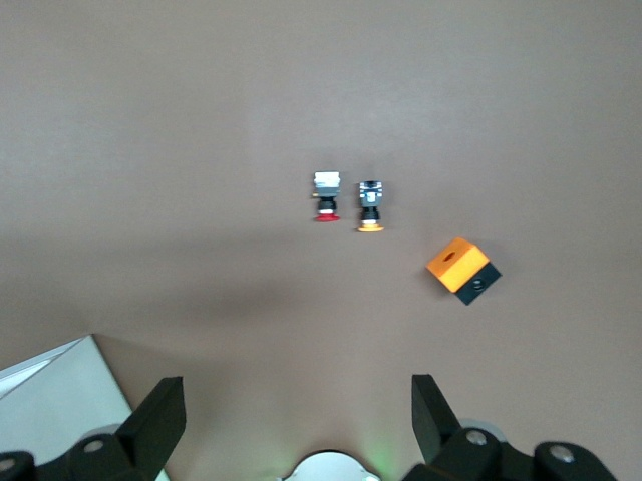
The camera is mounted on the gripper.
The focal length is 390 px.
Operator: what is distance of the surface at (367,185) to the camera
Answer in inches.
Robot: 23.2
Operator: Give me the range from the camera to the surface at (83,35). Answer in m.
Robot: 0.570
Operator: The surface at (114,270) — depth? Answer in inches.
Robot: 25.3
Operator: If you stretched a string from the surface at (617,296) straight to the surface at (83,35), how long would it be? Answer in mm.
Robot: 954
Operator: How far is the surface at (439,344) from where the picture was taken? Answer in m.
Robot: 0.677
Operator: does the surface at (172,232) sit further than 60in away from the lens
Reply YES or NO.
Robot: NO.
